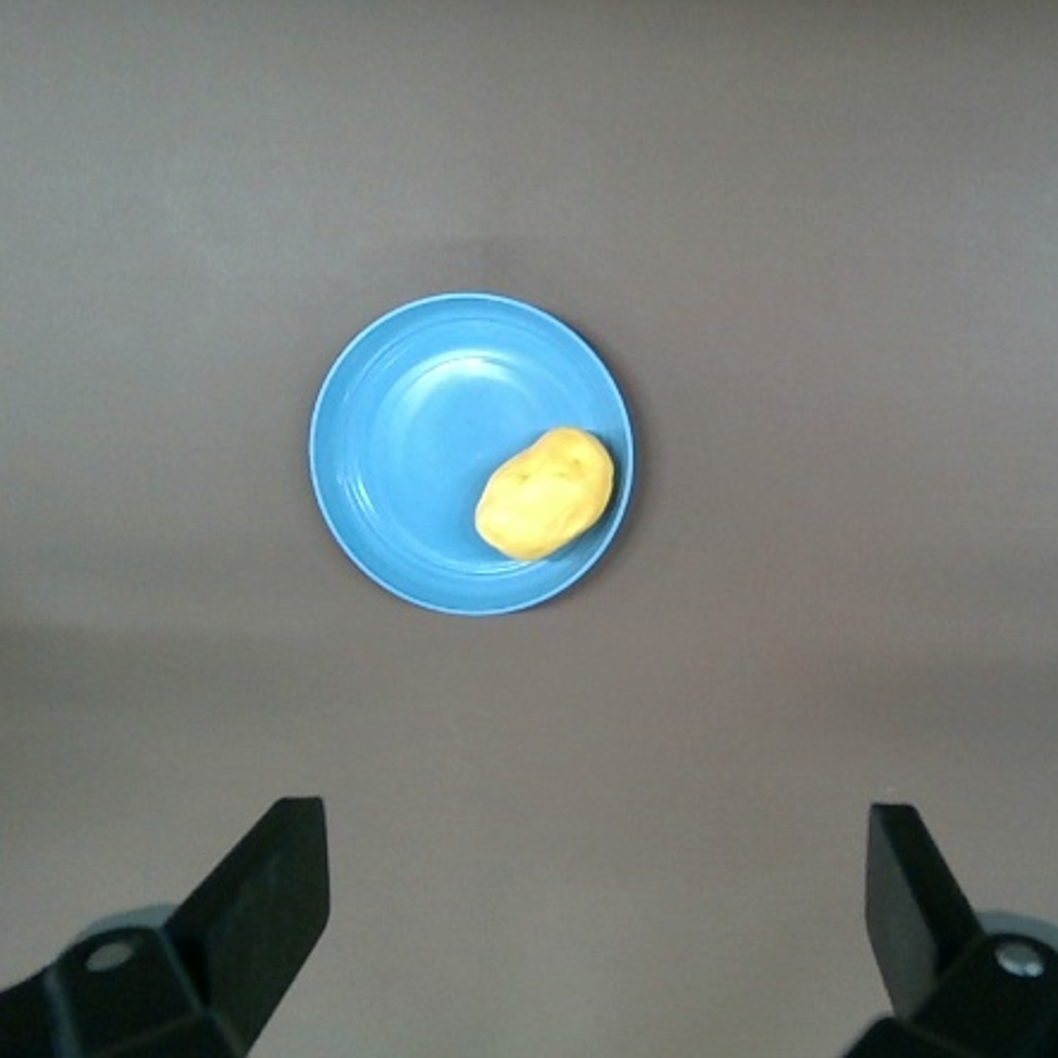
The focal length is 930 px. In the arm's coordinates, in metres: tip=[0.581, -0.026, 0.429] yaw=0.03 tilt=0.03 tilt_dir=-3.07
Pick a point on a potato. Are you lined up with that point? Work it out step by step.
Potato: pixel (545, 493)
Going straight down, the gripper lands at: (661, 503)
Offset right in the image ≈ -0.067 m
Offset up in the image ≈ 0.013 m
Image right, in the arm's axes = (cos(yaw), sin(yaw)) = (cos(0.03), sin(0.03)) = (1.000, 0.030)
Image up, in the arm's axes = (-sin(yaw), cos(yaw)) = (-0.030, 1.000)
Move = offset right × image right + offset up × image up = -0.067 × (1.000, 0.030) + 0.013 × (-0.030, 1.000) = (-0.067, 0.011) m
New position = tip + move = (0.581, -0.026) + (-0.067, 0.011) = (0.514, -0.015) m
Distance to move = √((-0.067)² + 0.011²) = 0.068 m
Lined up (within 0.02 m)? 0.068 ≥ 0.02, so no
